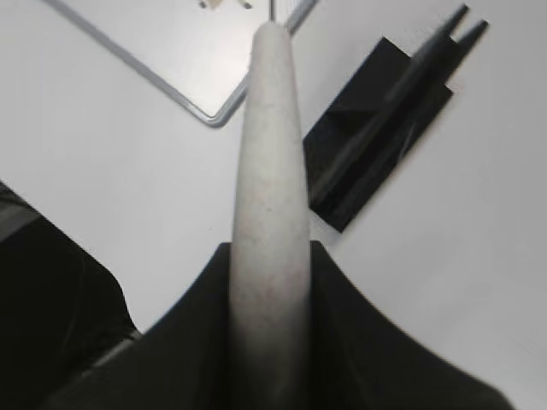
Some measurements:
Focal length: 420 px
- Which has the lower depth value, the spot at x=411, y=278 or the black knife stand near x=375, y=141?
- The black knife stand near x=375, y=141.
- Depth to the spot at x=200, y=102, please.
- 37.0 cm.
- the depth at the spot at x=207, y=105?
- 37.0 cm.
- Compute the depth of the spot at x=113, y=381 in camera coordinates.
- 6.1 cm.
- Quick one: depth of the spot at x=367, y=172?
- 25.3 cm.
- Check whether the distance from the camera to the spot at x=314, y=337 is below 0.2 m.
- Yes.
